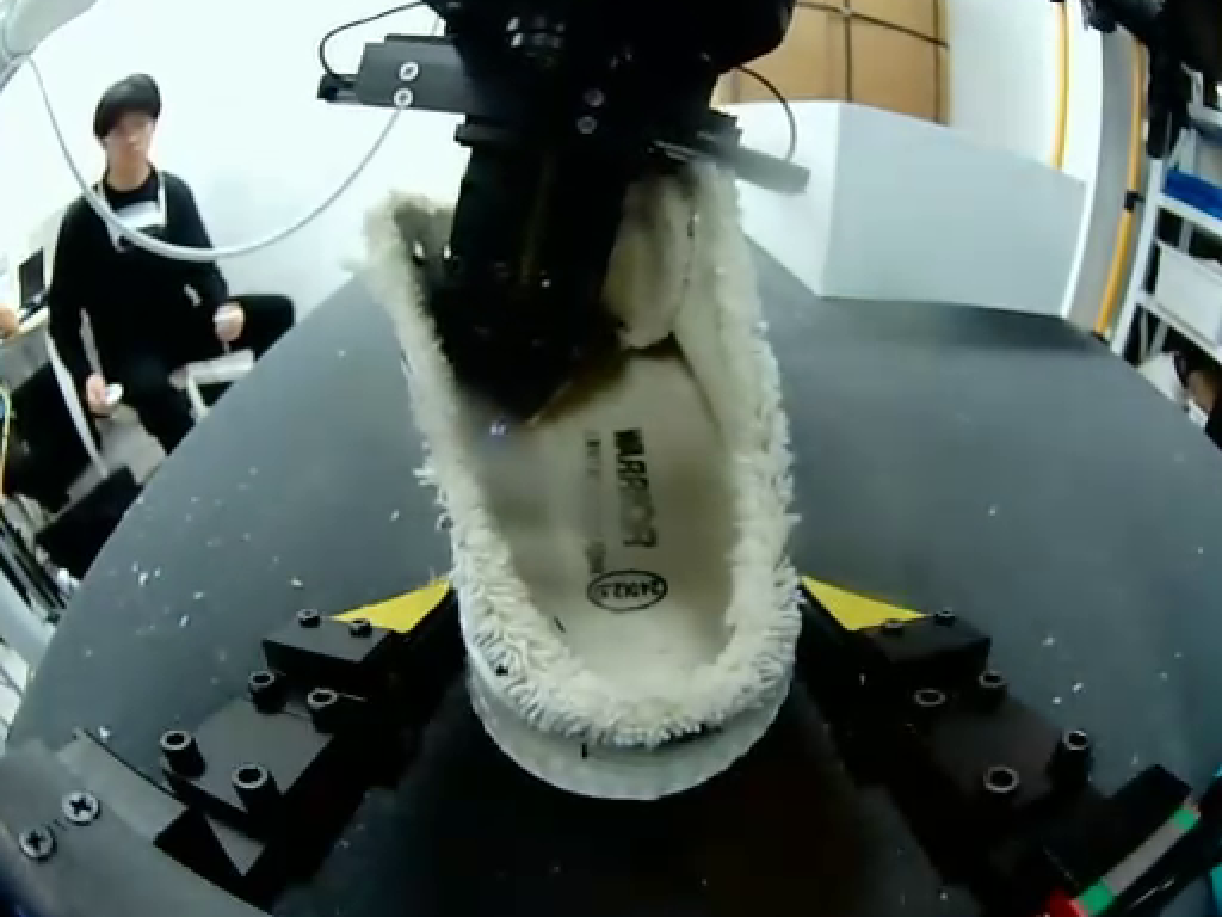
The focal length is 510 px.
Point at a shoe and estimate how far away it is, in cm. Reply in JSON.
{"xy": [626, 591], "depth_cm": 10.9}
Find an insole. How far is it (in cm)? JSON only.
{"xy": [612, 454], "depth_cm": 13.8}
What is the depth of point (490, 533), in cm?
9.3
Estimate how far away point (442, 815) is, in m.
0.08
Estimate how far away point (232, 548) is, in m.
0.13
